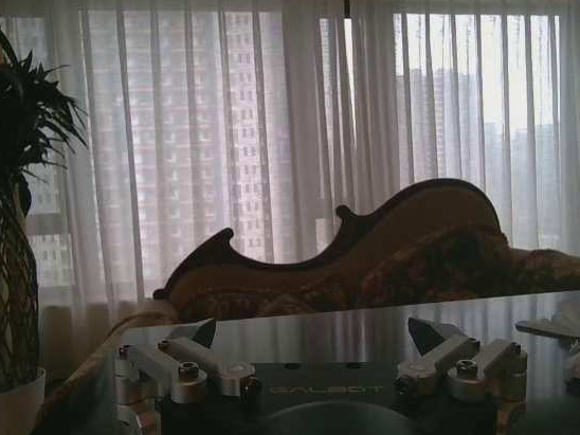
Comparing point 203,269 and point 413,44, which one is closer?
point 203,269

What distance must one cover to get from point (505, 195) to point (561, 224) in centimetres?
47.0

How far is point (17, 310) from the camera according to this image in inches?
68.74

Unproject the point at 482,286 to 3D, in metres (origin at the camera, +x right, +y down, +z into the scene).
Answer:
(0.805, 0.289, 1.732)

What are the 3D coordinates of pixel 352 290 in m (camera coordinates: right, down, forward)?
(0.268, 0.312, 1.776)

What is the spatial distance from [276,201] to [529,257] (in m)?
1.378

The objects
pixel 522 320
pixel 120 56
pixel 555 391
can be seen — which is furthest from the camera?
pixel 120 56

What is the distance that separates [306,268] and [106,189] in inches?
50.62

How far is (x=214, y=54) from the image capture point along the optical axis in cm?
246.7

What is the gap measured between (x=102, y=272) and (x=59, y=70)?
3.806 ft

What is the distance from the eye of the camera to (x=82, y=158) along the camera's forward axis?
94.37 inches

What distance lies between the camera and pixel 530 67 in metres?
2.771

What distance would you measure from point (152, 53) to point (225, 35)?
1.425 feet

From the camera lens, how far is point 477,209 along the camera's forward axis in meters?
2.025

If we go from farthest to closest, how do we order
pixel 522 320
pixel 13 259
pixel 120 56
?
pixel 120 56 → pixel 13 259 → pixel 522 320

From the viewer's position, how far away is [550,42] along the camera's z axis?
2786 mm

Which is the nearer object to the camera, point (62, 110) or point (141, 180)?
point (62, 110)

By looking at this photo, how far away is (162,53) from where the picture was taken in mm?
2426

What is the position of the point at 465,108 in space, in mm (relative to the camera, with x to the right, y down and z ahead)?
(1139, -709, 2721)

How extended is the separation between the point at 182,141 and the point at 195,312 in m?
1.190

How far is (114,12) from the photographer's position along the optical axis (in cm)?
238.9

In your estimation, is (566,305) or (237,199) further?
(237,199)

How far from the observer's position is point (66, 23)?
7.760 ft
